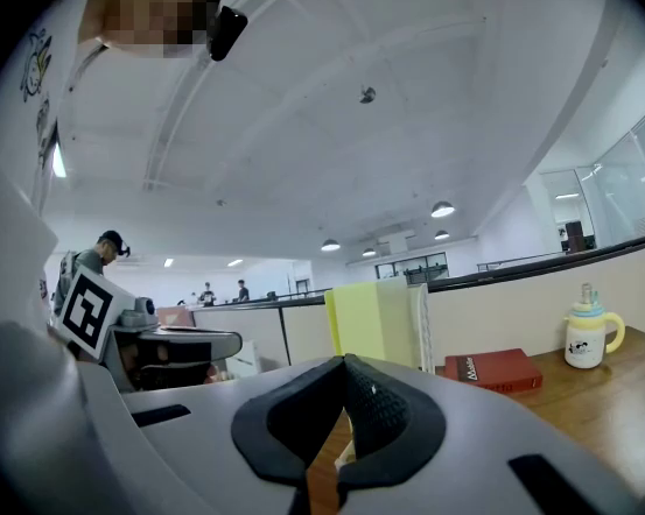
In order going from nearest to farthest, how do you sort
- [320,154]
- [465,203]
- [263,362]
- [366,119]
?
[263,362], [366,119], [320,154], [465,203]

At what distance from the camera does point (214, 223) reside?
4533 mm

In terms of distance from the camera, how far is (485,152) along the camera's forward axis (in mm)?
2369

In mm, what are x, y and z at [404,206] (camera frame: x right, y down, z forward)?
(2514, -1625, 5076)

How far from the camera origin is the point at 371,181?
13.128ft

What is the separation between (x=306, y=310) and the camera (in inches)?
31.27

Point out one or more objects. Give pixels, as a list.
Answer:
- folder [367, 323]

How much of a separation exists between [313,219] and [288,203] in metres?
1.12

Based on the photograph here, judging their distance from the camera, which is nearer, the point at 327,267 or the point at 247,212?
the point at 247,212

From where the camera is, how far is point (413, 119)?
233.0 centimetres

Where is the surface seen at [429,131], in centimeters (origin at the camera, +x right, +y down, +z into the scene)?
(186.3, -234.9, 249.6)

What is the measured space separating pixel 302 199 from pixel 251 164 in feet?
5.36

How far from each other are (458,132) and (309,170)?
3.06 meters

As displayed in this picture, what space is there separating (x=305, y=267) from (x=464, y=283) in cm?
598.0

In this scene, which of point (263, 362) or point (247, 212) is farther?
point (247, 212)

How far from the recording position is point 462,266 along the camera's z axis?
4844mm

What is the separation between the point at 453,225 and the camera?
5.25 m

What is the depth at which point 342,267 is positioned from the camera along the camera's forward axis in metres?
6.64
